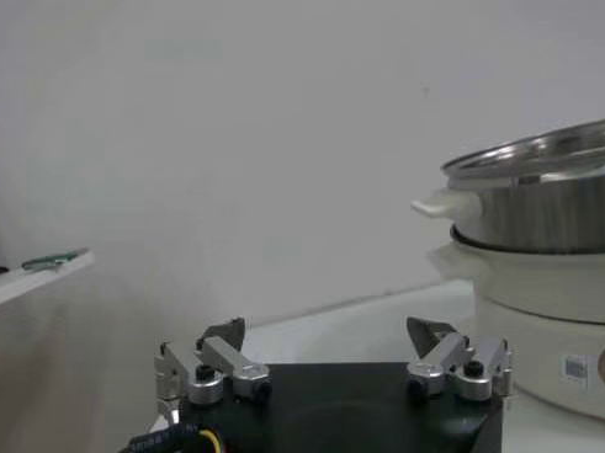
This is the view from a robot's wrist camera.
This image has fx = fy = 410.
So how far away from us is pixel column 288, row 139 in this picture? 68.3 centimeters.
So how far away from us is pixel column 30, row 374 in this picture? 78.2 centimeters.
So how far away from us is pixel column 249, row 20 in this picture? 65.9 centimeters.
